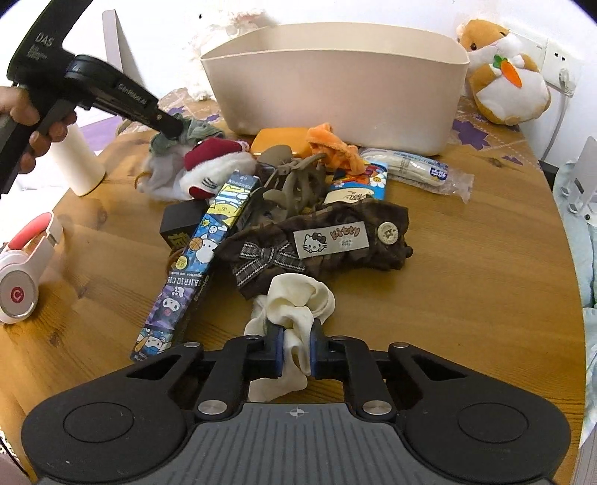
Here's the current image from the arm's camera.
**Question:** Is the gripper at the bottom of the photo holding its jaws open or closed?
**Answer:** Mostly closed, around pale fabric

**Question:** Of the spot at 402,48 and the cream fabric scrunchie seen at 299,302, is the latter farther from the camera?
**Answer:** No.

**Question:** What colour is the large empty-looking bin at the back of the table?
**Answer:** The bin is cream or beige.

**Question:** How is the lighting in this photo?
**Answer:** Bright and fairly even

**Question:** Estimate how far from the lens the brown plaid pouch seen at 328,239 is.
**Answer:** ~6.8 in.

